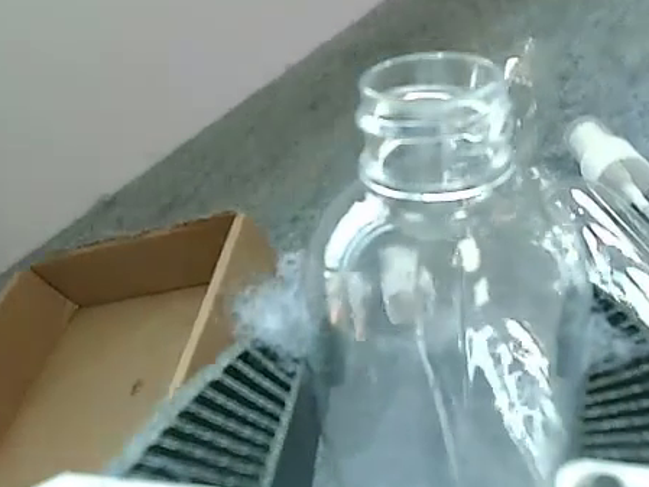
For the log: distance between the box at pixel 104,334 and the surface at 139,315, in centimeters? Format: JSON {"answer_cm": 2.2}
What's the distance from my viewpoint to the box at pixel 104,334, in centimeters? Format: JSON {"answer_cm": 35.7}
Give the 3D distance separating the surface at 100,279 and the surface at 284,96. [centimeters] Format: JSON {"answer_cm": 16.9}
distance camera the surface at 240,184
[centimeters] Format: JSON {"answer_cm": 39.5}
How far from the camera would you say the surface at 195,97 is, in centimeters? Format: JSON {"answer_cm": 45.3}
How far is the surface at 139,315 from where the picture was taken, in centimeters? Format: JSON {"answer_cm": 35.2}
Estimate the true distance between the surface at 515,83 and the surface at 211,233. [centimeters] Format: JSON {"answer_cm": 17.2}
